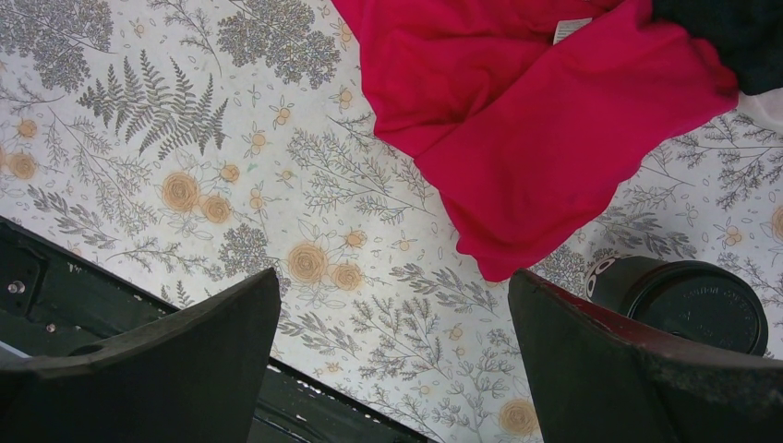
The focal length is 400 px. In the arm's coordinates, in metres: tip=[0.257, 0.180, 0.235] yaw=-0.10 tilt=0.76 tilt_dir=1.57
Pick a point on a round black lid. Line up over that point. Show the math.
Round black lid: at (700, 305)
Spot straight below the gripper: (421, 216)
Gap right in the picture ≈ 0.183 m
Gap up in the picture ≈ -0.046 m
Picture right, in the arm's axes = (cos(yaw), sin(yaw)) = (cos(-0.10), sin(-0.10)) = (0.995, -0.100)
Picture up, in the arm's axes = (-sin(yaw), cos(yaw)) = (0.100, 0.995)
Move = gap right × picture right + gap up × picture up = 0.183 × (0.995, -0.100) + (-0.046) × (0.100, 0.995) = (0.177, -0.064) m
Goal = tip + move = (0.257, 0.180) + (0.177, -0.064) = (0.434, 0.116) m
Distance to move = √(0.177² + (-0.064)²) = 0.188 m
Lined up already (within 0.02 m)? 0.188 ≥ 0.02, so no
